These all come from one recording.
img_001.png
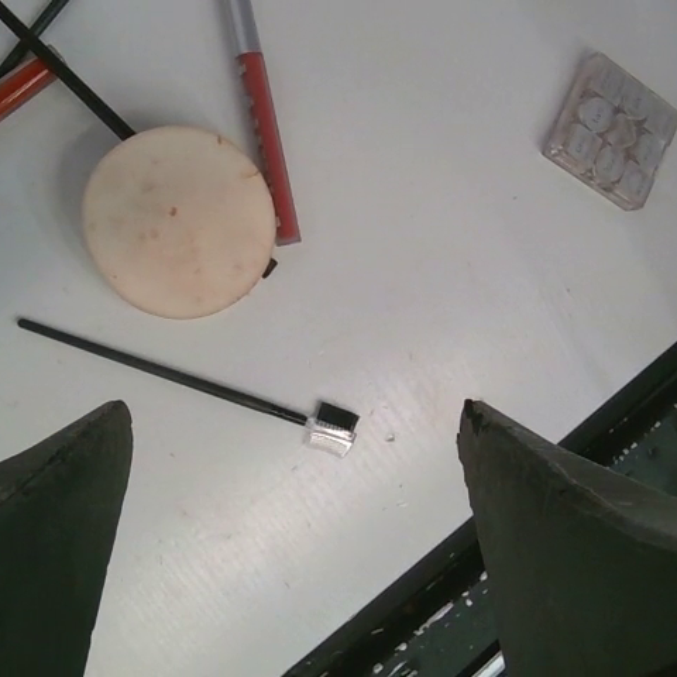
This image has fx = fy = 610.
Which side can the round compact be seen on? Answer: left
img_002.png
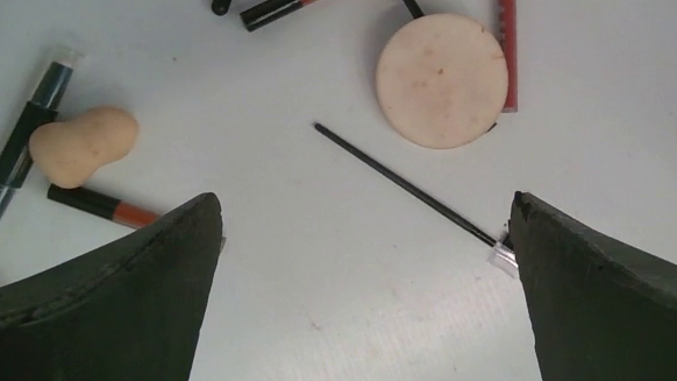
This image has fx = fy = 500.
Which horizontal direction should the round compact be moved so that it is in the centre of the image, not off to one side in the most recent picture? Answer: left
